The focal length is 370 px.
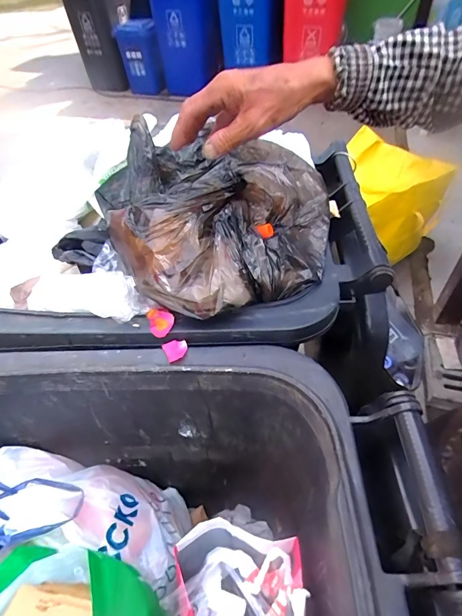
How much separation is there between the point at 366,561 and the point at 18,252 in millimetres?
639

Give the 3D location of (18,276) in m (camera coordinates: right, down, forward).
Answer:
(-0.317, -0.047, 0.548)

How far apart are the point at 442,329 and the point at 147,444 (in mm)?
1414

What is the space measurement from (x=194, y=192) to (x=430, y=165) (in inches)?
64.94

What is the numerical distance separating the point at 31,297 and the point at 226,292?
298mm

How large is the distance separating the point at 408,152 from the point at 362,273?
154.1cm

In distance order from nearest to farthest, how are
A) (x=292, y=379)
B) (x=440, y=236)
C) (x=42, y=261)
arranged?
(x=292, y=379), (x=42, y=261), (x=440, y=236)

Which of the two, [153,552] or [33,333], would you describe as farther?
[153,552]

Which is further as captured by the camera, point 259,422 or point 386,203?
point 386,203

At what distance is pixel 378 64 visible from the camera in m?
0.36

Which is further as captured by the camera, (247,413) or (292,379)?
(247,413)

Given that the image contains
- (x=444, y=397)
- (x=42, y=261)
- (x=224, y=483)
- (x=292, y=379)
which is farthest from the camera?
(x=444, y=397)

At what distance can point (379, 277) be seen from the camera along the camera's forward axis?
1.634 ft

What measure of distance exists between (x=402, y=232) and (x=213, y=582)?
5.105 ft

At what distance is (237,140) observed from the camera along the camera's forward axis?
1.279ft

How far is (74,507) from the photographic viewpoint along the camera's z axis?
1.770ft

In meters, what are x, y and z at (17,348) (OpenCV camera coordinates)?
(-0.282, 0.054, 0.486)

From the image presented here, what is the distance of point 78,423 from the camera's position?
22.26 inches

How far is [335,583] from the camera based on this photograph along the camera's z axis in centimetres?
34.3

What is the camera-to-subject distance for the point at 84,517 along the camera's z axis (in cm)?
54.5

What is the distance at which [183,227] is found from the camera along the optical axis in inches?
18.26

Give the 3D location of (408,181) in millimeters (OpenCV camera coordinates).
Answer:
(835, -596, 1724)

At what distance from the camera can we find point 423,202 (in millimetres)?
1637
